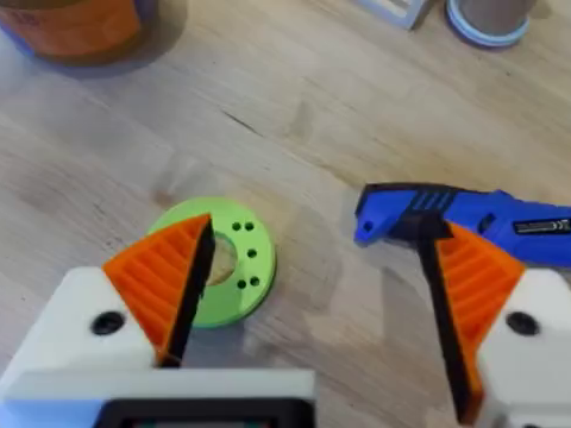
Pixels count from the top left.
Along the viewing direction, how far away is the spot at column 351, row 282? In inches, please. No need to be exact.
The depth is 12in.
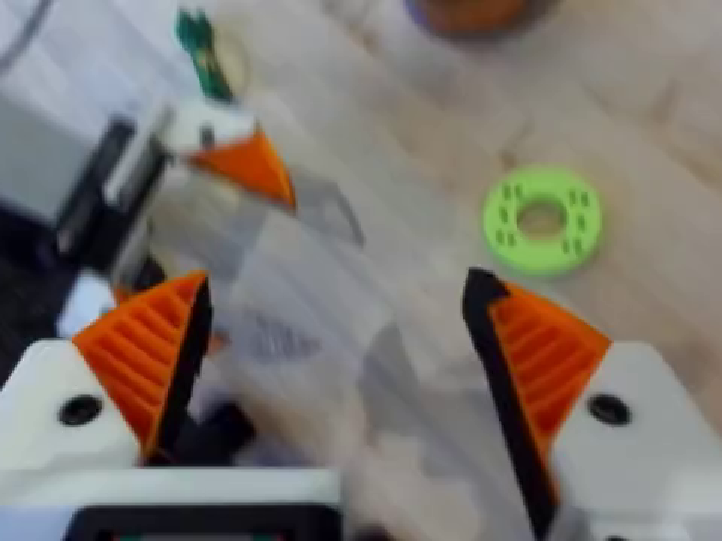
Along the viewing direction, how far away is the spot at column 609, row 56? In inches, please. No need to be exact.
The depth is 18in.
